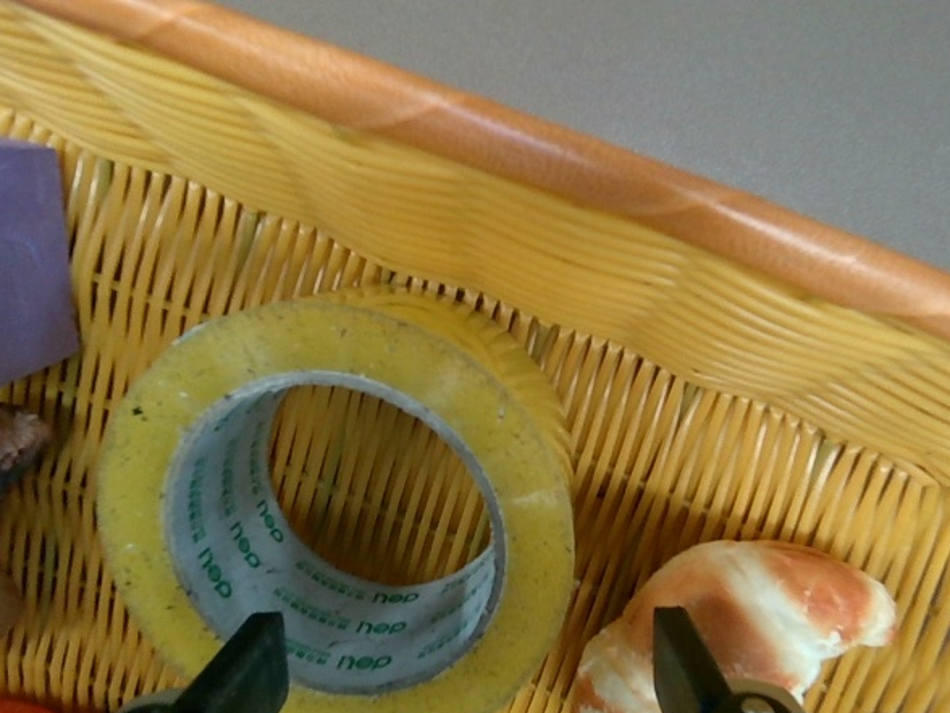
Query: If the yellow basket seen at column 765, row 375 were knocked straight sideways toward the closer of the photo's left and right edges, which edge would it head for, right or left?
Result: Right
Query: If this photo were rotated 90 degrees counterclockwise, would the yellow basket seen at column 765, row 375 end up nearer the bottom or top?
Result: Top
